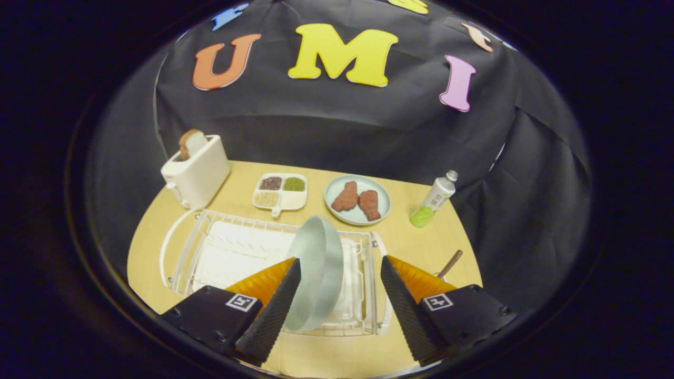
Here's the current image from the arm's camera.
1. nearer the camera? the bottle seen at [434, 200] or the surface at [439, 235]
bottle seen at [434, 200]
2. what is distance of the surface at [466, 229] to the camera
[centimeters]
81.4
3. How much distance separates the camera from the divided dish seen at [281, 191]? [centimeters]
48.2
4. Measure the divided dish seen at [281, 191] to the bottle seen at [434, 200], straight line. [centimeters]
42.7
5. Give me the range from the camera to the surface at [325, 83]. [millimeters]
449
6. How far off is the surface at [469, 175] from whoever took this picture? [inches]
28.2
